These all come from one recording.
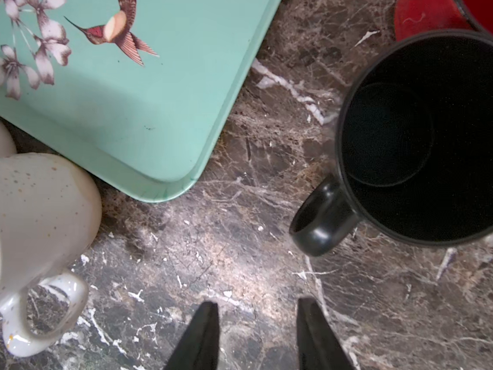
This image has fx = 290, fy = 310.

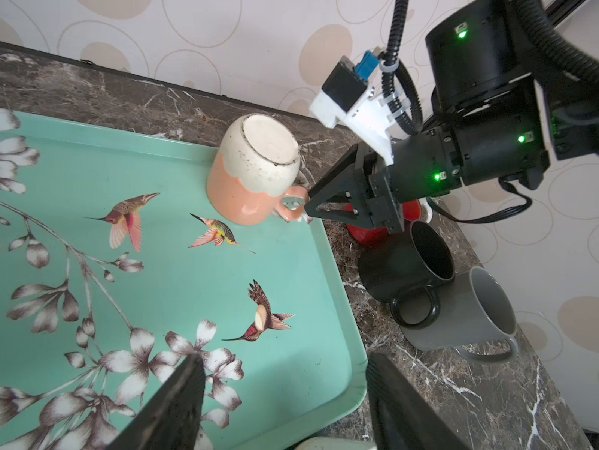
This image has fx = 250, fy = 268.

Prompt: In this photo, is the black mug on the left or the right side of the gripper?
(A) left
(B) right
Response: (B)

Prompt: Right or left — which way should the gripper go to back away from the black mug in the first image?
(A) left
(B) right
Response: (A)

